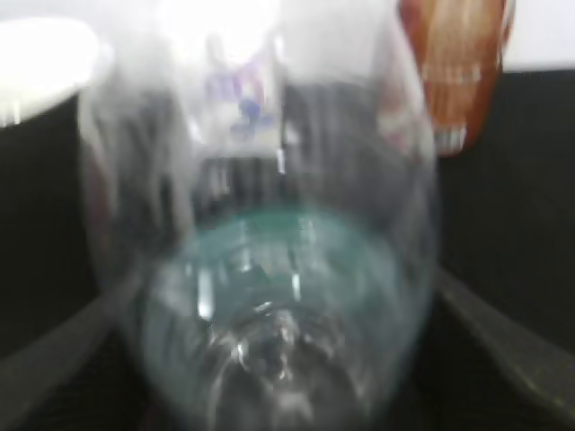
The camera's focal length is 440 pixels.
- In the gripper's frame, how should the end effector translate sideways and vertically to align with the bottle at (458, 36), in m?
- 0.077 meters to the right / 0.058 meters up
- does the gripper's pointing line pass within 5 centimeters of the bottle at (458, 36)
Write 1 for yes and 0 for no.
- 0
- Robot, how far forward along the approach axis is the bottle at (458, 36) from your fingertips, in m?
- 0.102 meters
